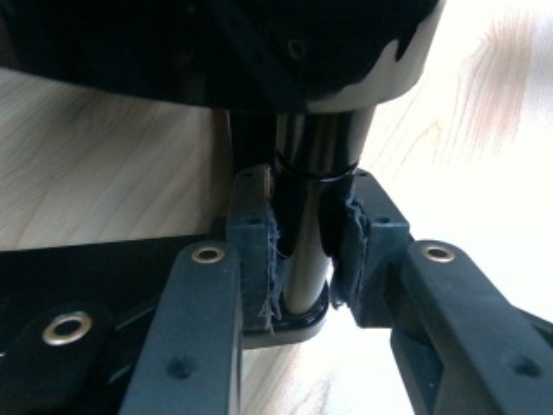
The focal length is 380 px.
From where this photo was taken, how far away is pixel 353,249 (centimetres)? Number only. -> 8.6
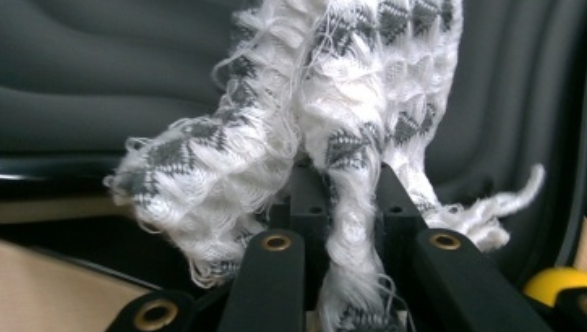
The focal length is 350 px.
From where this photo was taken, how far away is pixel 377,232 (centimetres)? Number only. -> 8.0
